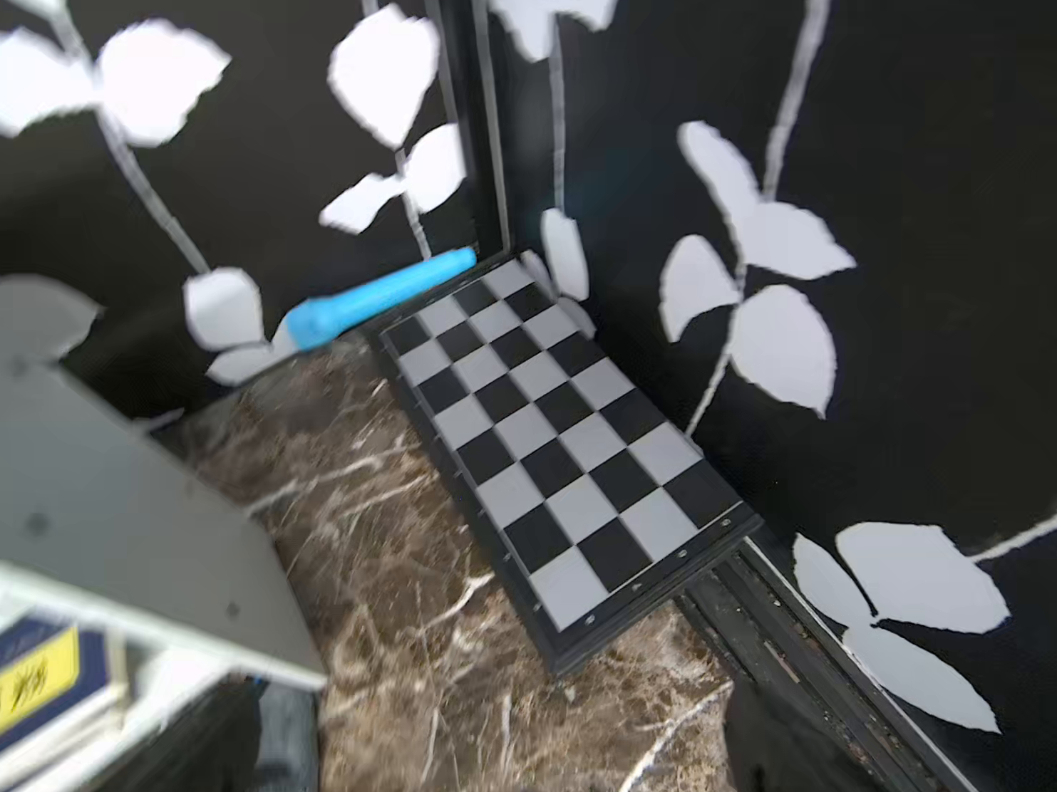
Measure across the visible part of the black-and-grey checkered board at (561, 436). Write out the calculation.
Physical size ≈ 33.5 cm
Opposite edges: (471, 280), (658, 601)
Size in pixels = √((658 - 471)² + (601 - 280)²) = 371 px
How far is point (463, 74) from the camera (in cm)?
44.2
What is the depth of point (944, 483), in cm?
24.6
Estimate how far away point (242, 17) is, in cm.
35.9
